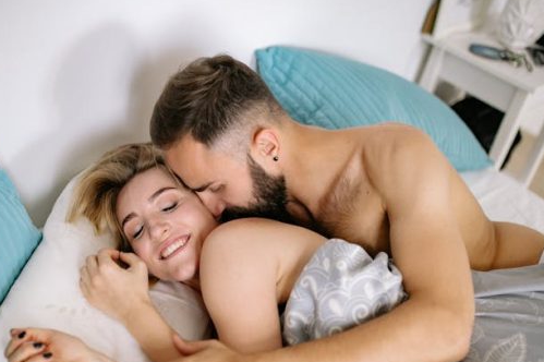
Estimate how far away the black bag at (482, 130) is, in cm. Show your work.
Edges: (456, 101), (508, 162)
Actual size ≈ 34.2 cm
Size in the image = √((508 - 456)² + (162 - 101)²) = 80 px
Focal length ≈ 510 px
Distance from the camera = focal length · actual size / size in the image = 510 · 34.2 / 80 = 218.0 cm
